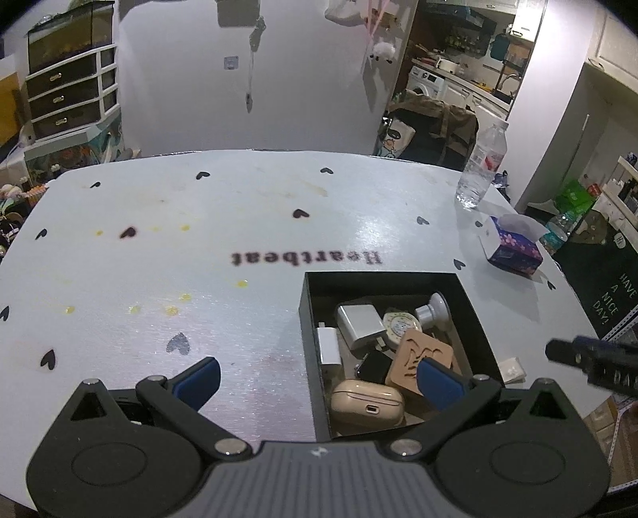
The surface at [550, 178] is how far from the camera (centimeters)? 138.8 centimetres
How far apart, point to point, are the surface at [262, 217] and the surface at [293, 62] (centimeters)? 88.1 centimetres
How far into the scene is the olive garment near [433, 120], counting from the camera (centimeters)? 108.5 centimetres
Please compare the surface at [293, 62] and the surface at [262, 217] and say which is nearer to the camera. the surface at [262, 217]
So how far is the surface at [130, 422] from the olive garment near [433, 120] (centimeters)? 140.5 centimetres
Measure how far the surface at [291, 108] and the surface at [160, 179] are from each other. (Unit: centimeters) 79.5 centimetres
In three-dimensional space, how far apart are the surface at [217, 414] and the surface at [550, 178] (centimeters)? 213.2 centimetres
